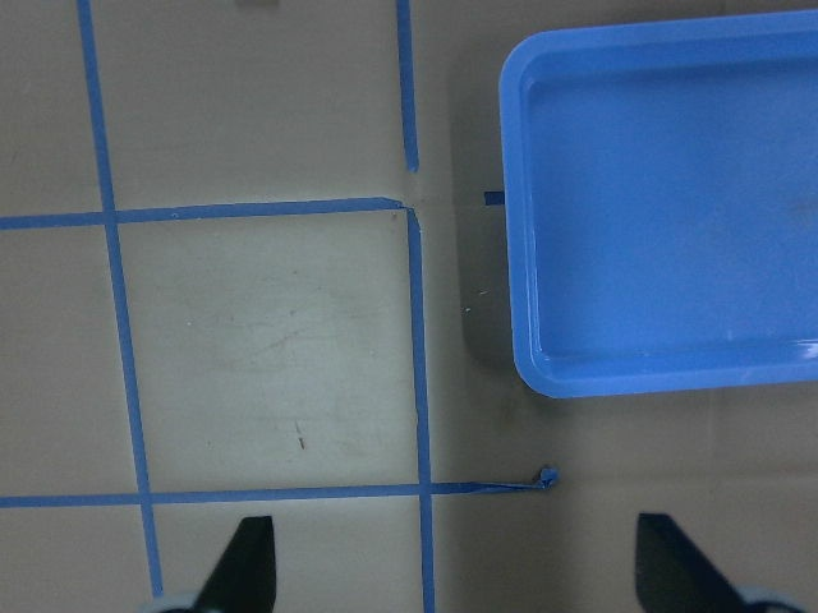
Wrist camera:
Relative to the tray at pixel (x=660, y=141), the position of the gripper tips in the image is lower.
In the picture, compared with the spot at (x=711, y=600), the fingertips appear higher.
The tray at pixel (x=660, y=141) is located 388 mm from the end effector's fingertips.
